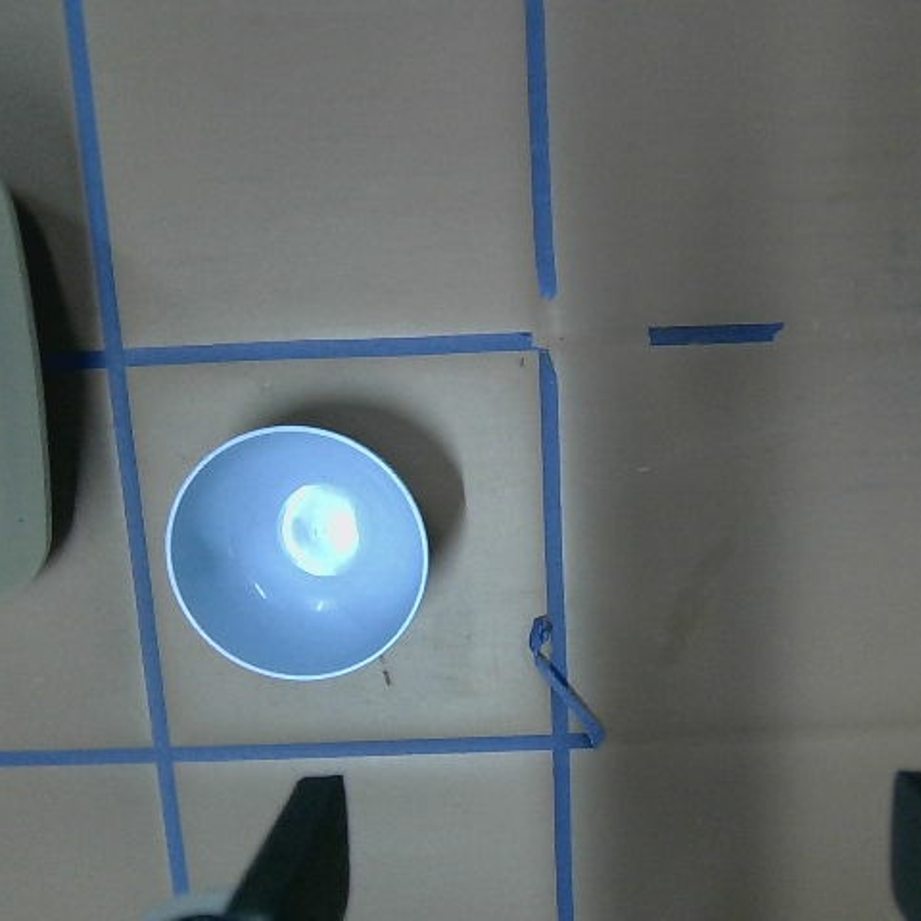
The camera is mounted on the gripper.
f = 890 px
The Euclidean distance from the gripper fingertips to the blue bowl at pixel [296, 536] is 38.6 centimetres.
